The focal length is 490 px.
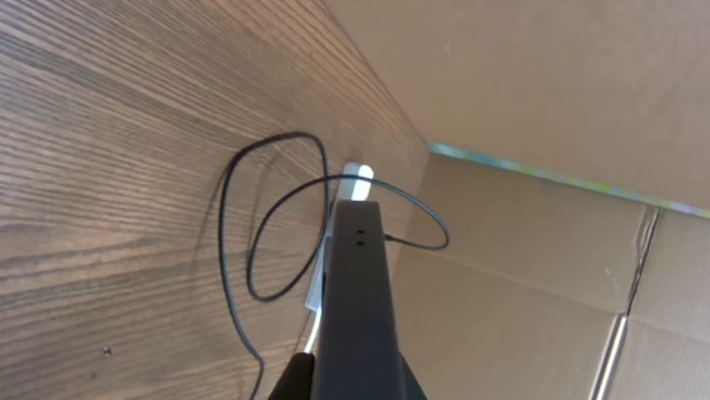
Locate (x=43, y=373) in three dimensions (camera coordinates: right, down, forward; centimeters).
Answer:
(-19.5, 10.9, 29.0)

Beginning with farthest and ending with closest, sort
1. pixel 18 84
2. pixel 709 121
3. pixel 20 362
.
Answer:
pixel 709 121 → pixel 20 362 → pixel 18 84

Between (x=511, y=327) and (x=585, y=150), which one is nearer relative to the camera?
(x=585, y=150)

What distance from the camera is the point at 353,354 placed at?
80 mm

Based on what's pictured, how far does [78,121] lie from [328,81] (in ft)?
1.03

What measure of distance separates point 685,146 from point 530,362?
20.26 inches

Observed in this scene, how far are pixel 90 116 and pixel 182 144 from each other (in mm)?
83

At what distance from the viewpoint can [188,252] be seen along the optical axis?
0.39m

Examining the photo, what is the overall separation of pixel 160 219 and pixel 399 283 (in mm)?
760

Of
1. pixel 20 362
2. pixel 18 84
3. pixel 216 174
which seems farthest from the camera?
pixel 216 174

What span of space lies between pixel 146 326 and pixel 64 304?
0.09 m

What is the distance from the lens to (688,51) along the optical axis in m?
0.41

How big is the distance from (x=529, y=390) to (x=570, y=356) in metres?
0.10

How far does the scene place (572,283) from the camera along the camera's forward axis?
94.0 centimetres

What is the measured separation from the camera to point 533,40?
1.507 feet

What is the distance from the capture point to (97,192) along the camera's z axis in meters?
0.29

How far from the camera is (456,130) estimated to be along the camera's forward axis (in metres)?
0.83

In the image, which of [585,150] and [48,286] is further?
[585,150]

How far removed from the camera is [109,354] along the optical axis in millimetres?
338

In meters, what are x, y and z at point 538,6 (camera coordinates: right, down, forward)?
(0.149, -0.158, 0.403)

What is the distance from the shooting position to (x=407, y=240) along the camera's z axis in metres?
1.06

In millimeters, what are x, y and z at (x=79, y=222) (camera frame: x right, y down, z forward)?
(-170, 14, 288)

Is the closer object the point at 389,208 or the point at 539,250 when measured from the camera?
the point at 389,208
